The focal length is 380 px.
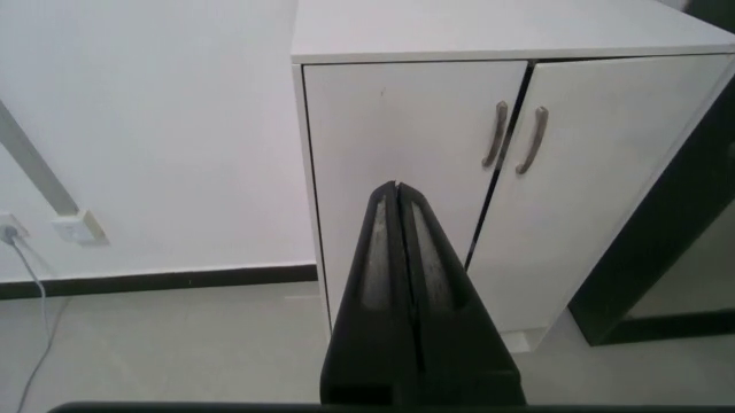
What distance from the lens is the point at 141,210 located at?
976 millimetres

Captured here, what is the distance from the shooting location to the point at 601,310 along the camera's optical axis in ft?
3.36

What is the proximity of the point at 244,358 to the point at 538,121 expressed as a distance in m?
0.96

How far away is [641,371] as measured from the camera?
41.78 inches

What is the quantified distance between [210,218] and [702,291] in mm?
1333

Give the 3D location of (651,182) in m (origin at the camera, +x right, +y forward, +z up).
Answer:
(0.487, 0.622, 0.047)

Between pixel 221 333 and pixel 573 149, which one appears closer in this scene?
pixel 573 149

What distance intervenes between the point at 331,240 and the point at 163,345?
2.478 feet

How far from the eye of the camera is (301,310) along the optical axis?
1159 mm

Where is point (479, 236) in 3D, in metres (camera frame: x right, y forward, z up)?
(0.214, 0.690, -0.048)

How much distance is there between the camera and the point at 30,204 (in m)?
0.93

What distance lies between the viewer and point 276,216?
3.385ft

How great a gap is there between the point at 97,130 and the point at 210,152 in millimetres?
235

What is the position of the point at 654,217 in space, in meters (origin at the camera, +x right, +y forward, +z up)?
(0.660, 0.837, -0.015)

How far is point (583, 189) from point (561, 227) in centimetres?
9.4

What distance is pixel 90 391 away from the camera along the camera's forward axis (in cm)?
99.4

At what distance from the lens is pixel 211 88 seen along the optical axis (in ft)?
2.52

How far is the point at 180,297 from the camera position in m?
1.18

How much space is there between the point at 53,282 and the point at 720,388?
1962 millimetres

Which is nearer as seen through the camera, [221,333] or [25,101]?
[25,101]

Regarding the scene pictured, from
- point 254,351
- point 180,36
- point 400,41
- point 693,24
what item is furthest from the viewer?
point 254,351

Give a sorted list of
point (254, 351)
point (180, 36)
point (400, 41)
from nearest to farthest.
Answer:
point (400, 41) → point (180, 36) → point (254, 351)

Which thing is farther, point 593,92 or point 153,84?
point 153,84
